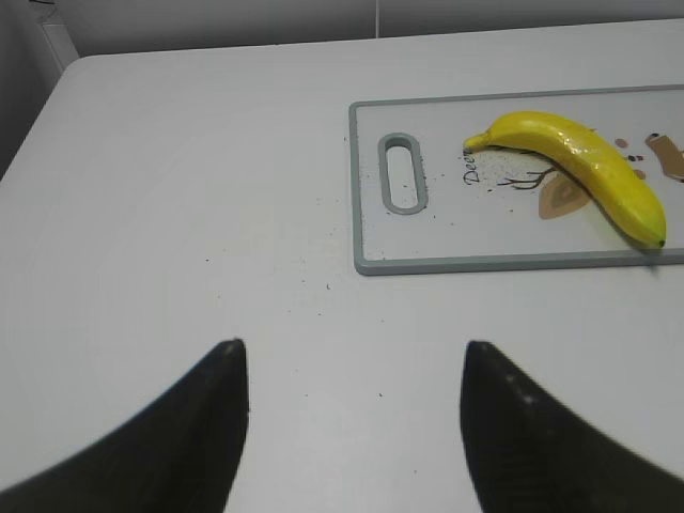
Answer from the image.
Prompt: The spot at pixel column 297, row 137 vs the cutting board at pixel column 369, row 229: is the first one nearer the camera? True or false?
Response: False.

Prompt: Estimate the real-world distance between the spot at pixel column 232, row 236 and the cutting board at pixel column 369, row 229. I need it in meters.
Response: 0.118 m.

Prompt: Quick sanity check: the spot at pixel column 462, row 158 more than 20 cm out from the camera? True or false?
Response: True.

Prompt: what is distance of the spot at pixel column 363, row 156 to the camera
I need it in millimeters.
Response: 503 mm.

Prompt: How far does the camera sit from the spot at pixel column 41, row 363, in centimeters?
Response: 38.1 cm.

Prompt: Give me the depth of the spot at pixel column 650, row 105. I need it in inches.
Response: 20.9 in.

